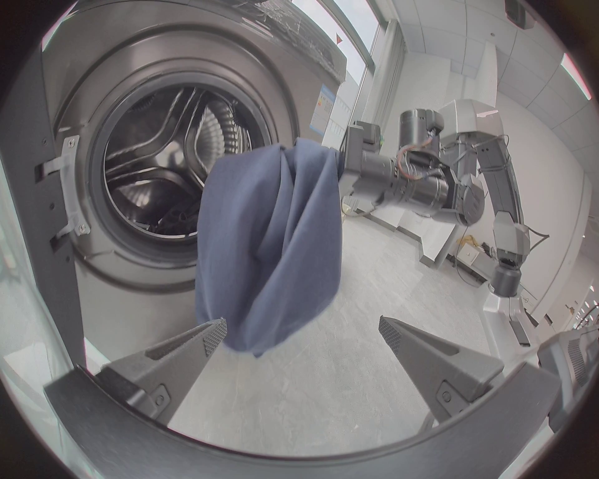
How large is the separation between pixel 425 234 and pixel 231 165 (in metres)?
2.644

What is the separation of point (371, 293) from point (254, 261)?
854mm

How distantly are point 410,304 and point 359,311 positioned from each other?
416 millimetres

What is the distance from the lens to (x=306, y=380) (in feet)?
1.256

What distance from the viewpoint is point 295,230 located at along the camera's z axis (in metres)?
0.140

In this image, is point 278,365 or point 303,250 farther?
point 278,365

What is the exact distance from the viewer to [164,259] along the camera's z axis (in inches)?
9.39

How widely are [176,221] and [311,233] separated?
32.2cm

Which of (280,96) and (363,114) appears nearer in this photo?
(280,96)

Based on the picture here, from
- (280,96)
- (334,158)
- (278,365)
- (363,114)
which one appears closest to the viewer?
(334,158)

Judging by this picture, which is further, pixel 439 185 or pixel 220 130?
pixel 220 130

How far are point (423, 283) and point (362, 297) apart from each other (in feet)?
2.428

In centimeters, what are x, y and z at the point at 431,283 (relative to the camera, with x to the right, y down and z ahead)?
(115.3, 39.0, 113.4)

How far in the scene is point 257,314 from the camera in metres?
0.146

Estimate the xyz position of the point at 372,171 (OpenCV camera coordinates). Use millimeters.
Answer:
(74, -68, 148)

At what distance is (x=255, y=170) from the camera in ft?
0.491

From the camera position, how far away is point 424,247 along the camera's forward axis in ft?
5.207

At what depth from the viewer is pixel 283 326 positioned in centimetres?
16.5

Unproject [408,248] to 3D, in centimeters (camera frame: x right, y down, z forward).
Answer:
(136.7, 11.9, 177.8)

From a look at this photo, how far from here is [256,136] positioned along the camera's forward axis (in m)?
0.268

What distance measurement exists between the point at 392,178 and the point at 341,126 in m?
1.911

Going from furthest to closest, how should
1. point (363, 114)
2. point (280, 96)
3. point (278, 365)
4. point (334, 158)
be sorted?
point (363, 114) > point (278, 365) > point (280, 96) > point (334, 158)

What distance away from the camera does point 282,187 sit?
14.7 centimetres
